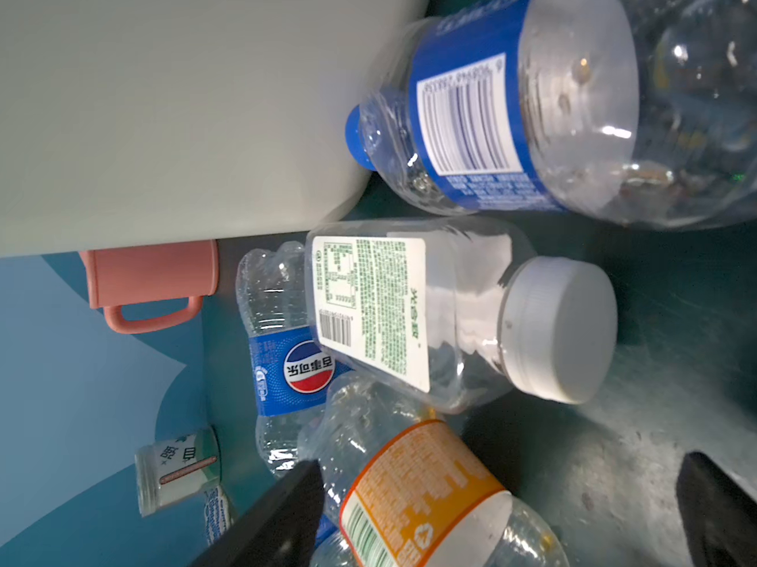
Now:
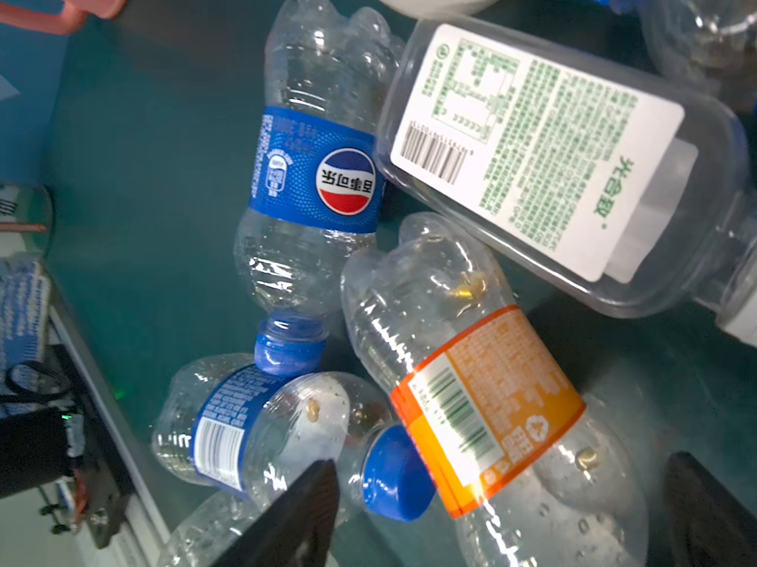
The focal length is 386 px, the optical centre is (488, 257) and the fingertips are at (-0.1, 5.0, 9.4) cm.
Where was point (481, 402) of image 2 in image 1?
[381, 526]
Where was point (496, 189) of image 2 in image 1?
[370, 340]
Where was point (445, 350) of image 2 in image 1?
[354, 488]
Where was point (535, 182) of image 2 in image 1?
[385, 325]
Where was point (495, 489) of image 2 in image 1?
out of view
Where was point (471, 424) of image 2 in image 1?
[376, 548]
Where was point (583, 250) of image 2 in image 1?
[416, 368]
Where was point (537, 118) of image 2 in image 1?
[371, 278]
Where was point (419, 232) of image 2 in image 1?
[337, 393]
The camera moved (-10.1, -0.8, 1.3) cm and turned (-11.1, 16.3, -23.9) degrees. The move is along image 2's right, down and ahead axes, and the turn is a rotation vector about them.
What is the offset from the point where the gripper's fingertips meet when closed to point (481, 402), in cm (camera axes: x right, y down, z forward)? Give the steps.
Match in image 1: (381, 526)
Lens distortion: small
Corrected for the turn = (381, 526) rotated by (11.1, -16.3, 23.9) degrees = (173, 371)
Shift in x = 173 - 481 = -308 px
Pixels from centre = 173 - 488 = -315 px
Depth = (focal length * move right - pixels from centre * move ahead) / shift = (386 * (-10.1) - (-315) * 1.3) / (-308) = (-3898.6 - (-409.5)) / (-308) = -3489.1 / (-308) = 11.3 cm
Right of the camera ~ -0.2 cm
Down from the camera ~ 4.0 cm
Offset = (right, down, depth) - fingertips = (-0.2, 4.0, 11.3) - (-0.1, 5.0, 9.4) = (-0.1, -1.0, 1.9) cm
Between the fingers? no
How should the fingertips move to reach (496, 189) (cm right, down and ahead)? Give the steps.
Match in image 1: (370, 340)
Lens distortion: small
Corrected for the turn = (370, 340) rotated by (11.1, -16.3, 23.9) degrees = (227, 185)
Shift in x = 227 - 496 = -269 px
Pixels from centre = 227 - 488 = -261 px
Depth = (focal length * move right - pixels from centre * move ahead) / shift = (386 * (-10.1) - (-261) * 1.3) / (-269) = (-3898.6 - (-339.3)) / (-269) = -3559.3 / (-269) = 13.2 cm
Right of the camera = (x - centre x) * depth / focal length = (496 - 488) * 13.2 / 386 = 0.3 cm
Down from the camera = (y - centre y) * depth / focal length = (189 - 257) * 13.2 / 386 = -2.3 cm
Offset = (right, down, depth) - fingertips = (0.3, -2.3, 13.2) - (-0.1, 5.0, 9.4) = (0.4, -7.3, 3.8) cm
Between the fingers? no
